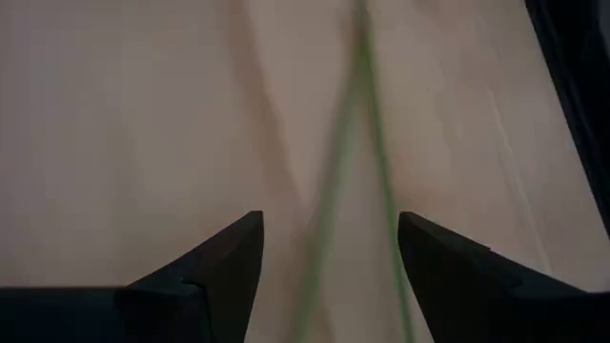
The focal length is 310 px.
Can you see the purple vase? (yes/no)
No

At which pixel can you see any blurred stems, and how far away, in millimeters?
(335, 191), 152 millimeters

